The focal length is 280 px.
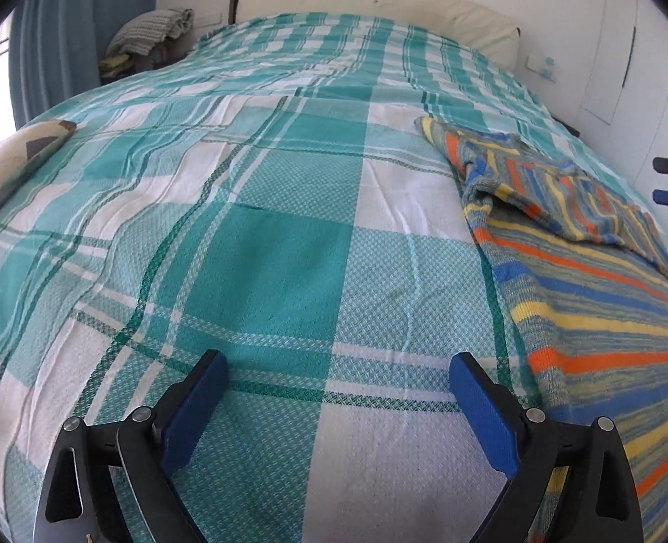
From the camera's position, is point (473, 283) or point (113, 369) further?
point (473, 283)

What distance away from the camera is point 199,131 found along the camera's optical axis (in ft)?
0.738

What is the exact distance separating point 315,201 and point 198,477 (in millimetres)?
150

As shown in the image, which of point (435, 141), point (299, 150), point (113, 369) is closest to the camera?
point (113, 369)

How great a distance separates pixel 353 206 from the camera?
166 millimetres

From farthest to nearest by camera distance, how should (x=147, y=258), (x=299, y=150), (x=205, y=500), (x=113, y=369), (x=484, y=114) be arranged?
(x=484, y=114), (x=299, y=150), (x=147, y=258), (x=113, y=369), (x=205, y=500)

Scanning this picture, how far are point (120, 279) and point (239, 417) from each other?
0.093 metres

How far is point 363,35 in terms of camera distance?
0.958m

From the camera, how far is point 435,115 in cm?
31.3

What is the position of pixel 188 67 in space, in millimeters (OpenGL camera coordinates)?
(-557, 780, -765)

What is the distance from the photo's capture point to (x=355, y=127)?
9.94 inches

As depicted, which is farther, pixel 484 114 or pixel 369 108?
pixel 484 114

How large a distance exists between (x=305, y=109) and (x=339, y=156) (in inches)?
4.52

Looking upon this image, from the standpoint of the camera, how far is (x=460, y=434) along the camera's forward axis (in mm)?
82

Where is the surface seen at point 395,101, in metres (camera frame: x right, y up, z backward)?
(0.083, 0.233, -0.332)

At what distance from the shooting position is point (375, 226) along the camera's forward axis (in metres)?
0.156

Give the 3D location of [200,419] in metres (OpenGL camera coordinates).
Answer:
(-0.042, -0.046, -0.073)

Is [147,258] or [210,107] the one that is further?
[210,107]

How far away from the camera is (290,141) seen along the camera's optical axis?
0.216 meters

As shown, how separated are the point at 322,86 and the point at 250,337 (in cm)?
37.0

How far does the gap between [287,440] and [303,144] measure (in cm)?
20.8

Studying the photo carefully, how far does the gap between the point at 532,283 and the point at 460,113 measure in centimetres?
32.8

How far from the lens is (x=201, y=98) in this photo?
10.67 inches
